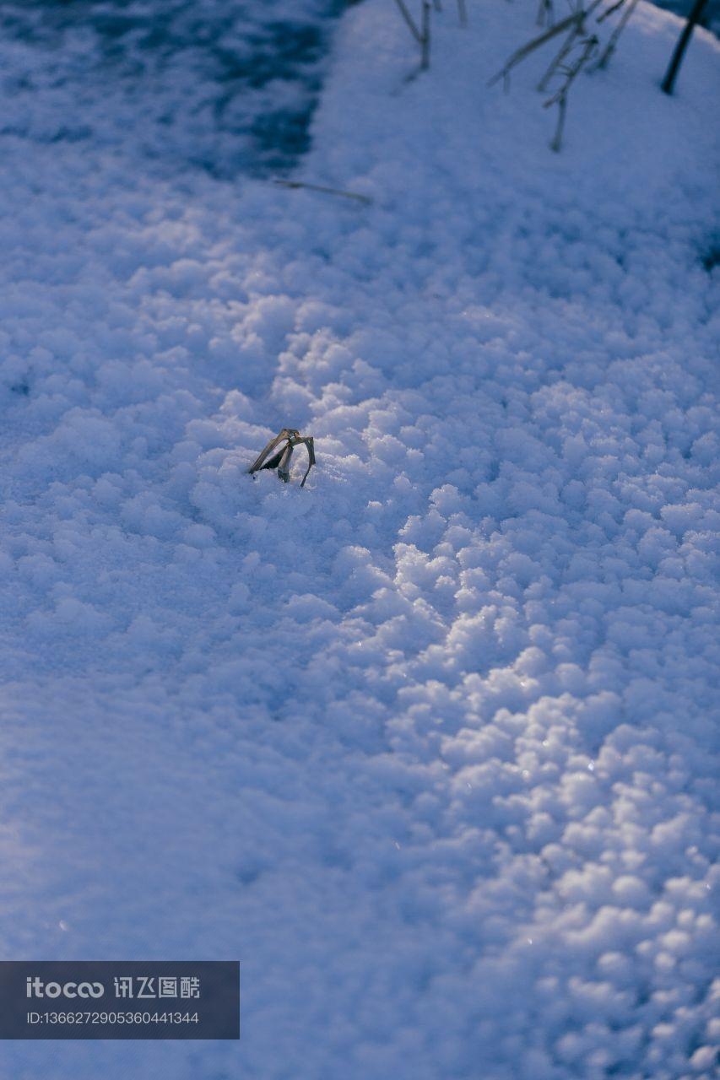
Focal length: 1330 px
Find the depth of the slender stick on snow at 566,87. Tell me briefly. 1.176 meters from the camera.
What is the direct line distance between the slender stick on snow at 566,87 and the small plant poking through snow at 284,454? Tell me briefly. It comes to 0.445 meters.
Planning a pinch grasp on the small plant poking through snow at 284,454: how wide is it? Tell me briefly. 0.055 meters
